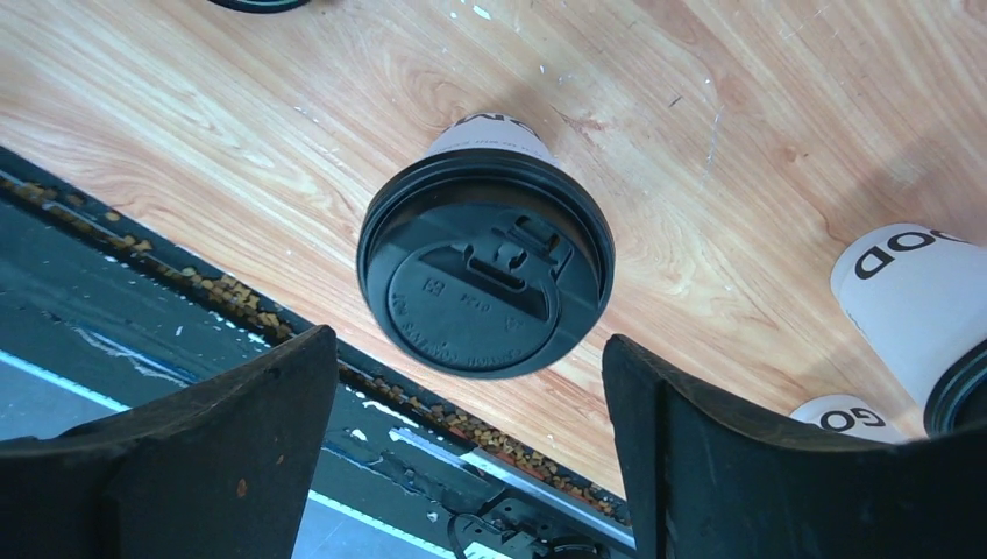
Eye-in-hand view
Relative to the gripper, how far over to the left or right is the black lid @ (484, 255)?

right 5 millimetres

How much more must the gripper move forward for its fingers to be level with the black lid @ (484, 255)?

roughly 25 millimetres

